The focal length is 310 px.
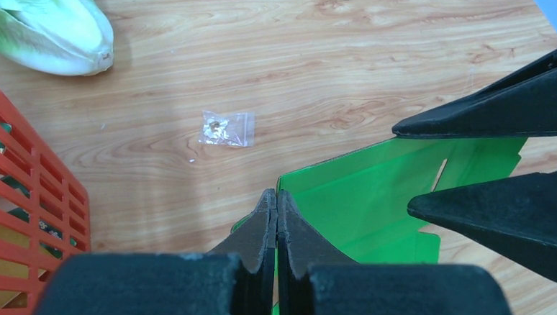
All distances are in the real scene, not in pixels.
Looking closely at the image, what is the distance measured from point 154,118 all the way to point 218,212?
0.433 ft

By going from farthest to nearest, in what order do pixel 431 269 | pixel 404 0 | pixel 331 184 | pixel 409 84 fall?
pixel 404 0 → pixel 409 84 → pixel 331 184 → pixel 431 269

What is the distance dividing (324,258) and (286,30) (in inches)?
15.92

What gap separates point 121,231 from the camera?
0.301m

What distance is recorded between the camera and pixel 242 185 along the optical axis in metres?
0.333

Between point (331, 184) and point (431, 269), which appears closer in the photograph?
point (431, 269)

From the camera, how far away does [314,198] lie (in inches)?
6.53

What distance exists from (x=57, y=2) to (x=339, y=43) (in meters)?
0.324

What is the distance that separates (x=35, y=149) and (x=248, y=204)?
0.610 feet

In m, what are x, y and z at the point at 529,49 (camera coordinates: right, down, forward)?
(0.384, -0.166, 0.471)

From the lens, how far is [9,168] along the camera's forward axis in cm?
17.1

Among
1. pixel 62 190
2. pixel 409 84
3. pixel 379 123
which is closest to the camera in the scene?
pixel 62 190

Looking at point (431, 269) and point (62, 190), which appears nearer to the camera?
point (431, 269)

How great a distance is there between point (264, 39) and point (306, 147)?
165 millimetres

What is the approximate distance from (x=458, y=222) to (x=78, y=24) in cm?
36.4

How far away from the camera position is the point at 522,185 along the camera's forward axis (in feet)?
0.512

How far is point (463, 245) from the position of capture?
0.336 metres

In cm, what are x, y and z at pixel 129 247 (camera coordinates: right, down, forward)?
(-14.3, 8.6, 29.7)

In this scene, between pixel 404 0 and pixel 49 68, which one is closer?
pixel 49 68

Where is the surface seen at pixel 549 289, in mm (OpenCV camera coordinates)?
(290, 142, 327)

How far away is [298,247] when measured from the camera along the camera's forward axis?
0.269ft

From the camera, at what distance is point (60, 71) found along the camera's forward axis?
0.316 metres

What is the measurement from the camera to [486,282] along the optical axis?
32 mm
